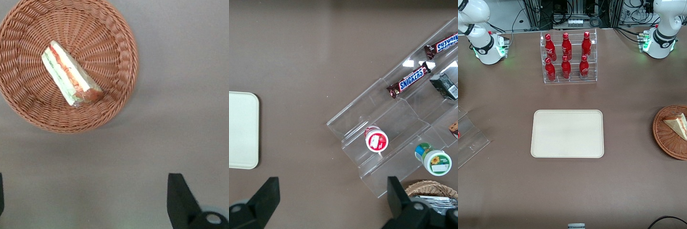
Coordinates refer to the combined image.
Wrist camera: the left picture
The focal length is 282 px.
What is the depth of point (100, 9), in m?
0.552
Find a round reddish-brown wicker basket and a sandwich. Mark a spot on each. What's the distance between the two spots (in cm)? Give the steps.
Round reddish-brown wicker basket: at (20, 40), depth ≈ 59.2 cm
Sandwich: at (70, 75), depth ≈ 52.1 cm
Offset in the image plane ≈ 14.0 cm
Depth offset = 59.2 - 52.1 = 7.1 cm
Distance = sqrt(offset in the image plane^2 + depth offset^2) = sqrt(14.0^2 + 7.1^2) = 15.7 cm
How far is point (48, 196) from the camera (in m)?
0.682
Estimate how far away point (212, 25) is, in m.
0.592
